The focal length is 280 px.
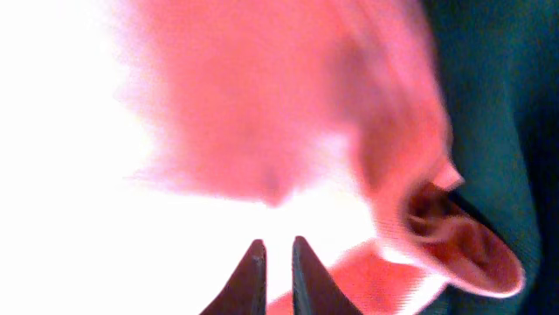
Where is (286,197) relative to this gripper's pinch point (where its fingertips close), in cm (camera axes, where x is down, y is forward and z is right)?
(-1.9, 1.5, 0.4)

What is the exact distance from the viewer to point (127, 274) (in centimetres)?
13.5

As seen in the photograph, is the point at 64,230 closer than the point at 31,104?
No

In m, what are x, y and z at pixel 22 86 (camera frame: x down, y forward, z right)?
(-0.026, 0.102, -0.093)

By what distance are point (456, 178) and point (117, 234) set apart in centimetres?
14.0

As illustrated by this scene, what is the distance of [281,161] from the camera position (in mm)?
105

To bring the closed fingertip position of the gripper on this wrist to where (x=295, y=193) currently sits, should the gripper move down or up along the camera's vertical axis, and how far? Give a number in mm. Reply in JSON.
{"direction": "up", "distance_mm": 21}

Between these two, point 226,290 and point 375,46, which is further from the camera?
point 375,46

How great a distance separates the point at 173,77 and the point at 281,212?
63mm

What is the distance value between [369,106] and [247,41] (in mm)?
45

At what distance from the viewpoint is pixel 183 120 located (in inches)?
3.98

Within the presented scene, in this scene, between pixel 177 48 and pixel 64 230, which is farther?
pixel 64 230

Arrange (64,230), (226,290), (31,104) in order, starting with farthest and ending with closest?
(64,230) > (31,104) > (226,290)

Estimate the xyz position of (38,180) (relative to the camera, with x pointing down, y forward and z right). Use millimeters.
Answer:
(10, 117, -100)

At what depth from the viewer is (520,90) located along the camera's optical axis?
0.278 feet

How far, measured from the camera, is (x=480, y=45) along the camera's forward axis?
0.269 ft

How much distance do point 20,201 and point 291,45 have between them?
0.433 feet

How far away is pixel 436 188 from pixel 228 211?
7.8cm

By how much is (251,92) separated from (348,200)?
2.13 inches

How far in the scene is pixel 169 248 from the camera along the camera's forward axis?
0.412 feet

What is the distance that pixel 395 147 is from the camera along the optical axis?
0.098m

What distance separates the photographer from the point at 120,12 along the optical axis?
8.9 centimetres

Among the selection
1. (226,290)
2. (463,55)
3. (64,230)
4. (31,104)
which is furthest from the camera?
(64,230)

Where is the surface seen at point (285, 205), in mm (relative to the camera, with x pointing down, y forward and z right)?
(19, 111, 3)

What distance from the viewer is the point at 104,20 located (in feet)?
0.296

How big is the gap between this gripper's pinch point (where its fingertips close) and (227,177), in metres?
0.035

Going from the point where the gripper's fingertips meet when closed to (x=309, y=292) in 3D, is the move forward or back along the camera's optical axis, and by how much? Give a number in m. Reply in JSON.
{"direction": "back", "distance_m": 0.035}
